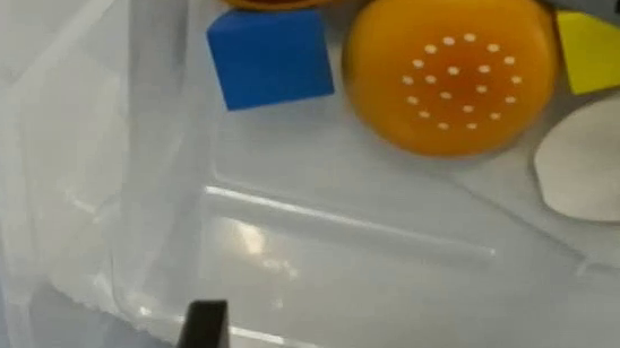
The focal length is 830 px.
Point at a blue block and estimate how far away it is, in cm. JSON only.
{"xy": [272, 60], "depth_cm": 26.7}
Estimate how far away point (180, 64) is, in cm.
29.5
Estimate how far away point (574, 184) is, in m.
0.31
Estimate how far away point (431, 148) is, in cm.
28.4
